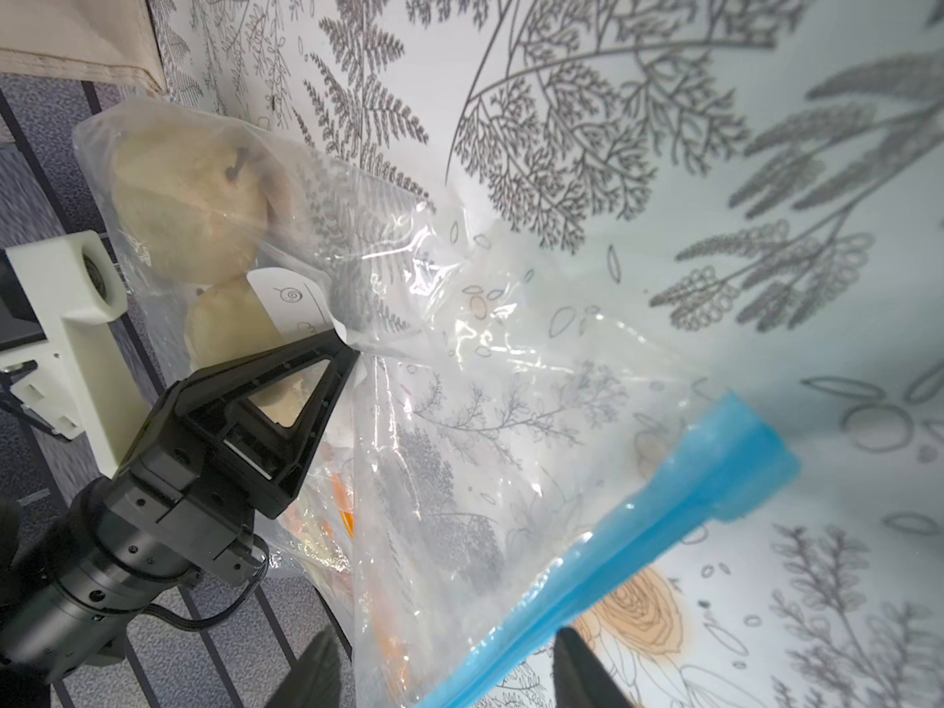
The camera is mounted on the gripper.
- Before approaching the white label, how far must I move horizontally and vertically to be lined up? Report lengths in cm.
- left: 7.2 cm / up: 3.5 cm
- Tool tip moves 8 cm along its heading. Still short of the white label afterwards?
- yes
